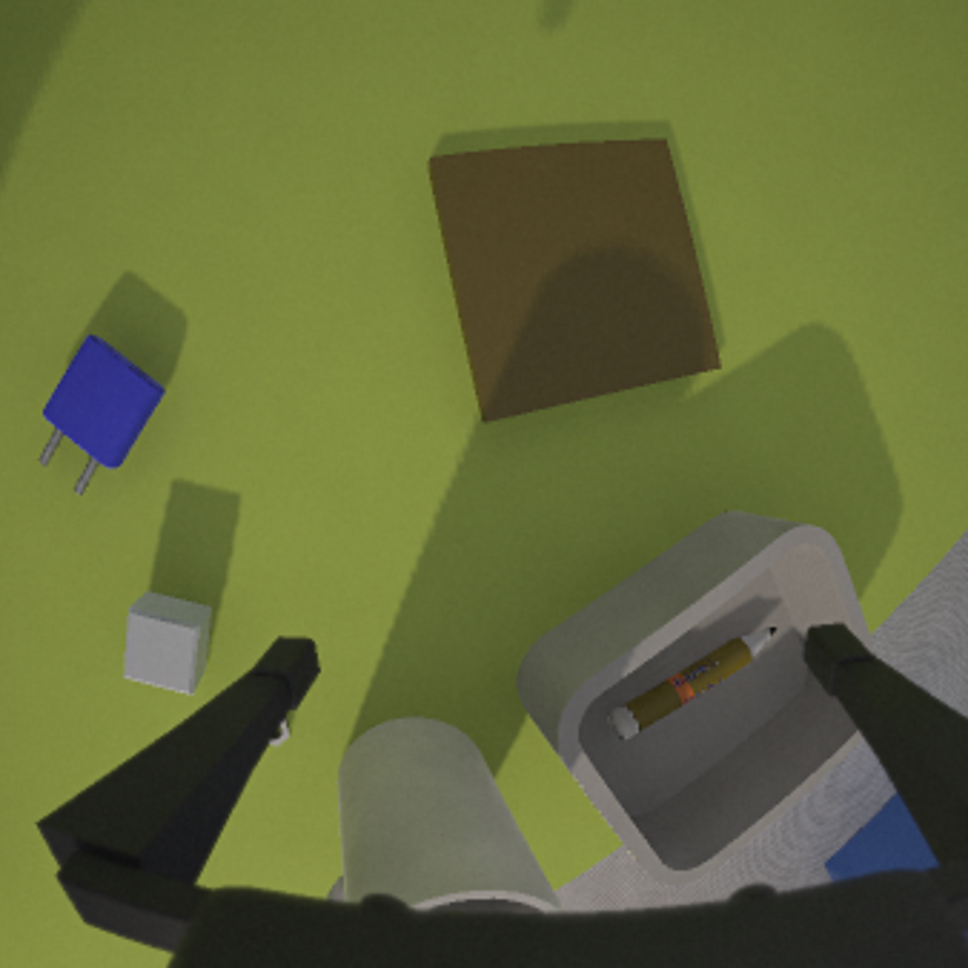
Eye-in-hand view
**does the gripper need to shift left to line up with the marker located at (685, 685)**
No

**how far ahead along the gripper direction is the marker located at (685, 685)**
Around 13 centimeters

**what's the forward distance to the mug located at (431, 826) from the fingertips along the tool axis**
Around 3 centimeters

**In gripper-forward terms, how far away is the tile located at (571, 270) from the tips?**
Around 15 centimeters

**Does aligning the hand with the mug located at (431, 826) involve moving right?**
No

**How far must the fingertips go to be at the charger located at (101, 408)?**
Around 18 centimeters

